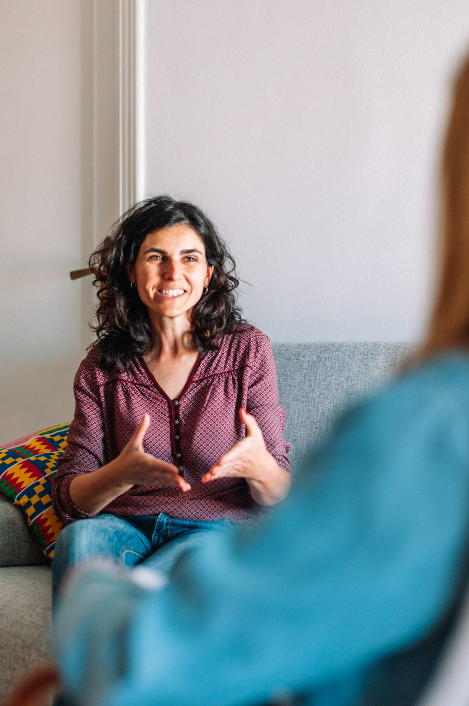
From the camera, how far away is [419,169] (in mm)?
2321

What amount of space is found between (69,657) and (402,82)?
196 cm

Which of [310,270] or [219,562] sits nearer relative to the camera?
[219,562]

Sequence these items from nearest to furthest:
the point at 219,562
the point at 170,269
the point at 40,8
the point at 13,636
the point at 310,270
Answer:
the point at 219,562 → the point at 13,636 → the point at 170,269 → the point at 310,270 → the point at 40,8

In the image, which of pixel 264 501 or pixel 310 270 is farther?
pixel 310 270

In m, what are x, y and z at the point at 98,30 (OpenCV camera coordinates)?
(-0.42, -0.99, 2.83)

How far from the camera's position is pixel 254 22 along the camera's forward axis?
8.31 ft

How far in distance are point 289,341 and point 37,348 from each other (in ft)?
3.15

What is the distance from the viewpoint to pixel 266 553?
60cm

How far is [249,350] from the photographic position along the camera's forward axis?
206cm

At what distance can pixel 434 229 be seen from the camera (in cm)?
75

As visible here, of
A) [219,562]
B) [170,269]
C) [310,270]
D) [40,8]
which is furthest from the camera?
[40,8]

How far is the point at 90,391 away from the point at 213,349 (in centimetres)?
29

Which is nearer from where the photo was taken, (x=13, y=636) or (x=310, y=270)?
(x=13, y=636)

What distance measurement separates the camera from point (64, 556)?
1.66 m

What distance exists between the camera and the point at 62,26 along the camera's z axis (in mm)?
2922

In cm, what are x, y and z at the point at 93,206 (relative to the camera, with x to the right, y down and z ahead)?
(-44, -46, 289)

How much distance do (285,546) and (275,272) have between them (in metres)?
1.97

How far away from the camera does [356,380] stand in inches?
82.9

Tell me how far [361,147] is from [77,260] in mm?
1029

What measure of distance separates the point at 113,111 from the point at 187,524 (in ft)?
4.78

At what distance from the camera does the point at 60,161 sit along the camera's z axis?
297 cm

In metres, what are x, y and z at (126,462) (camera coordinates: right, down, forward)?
(-0.20, 0.20, 1.69)
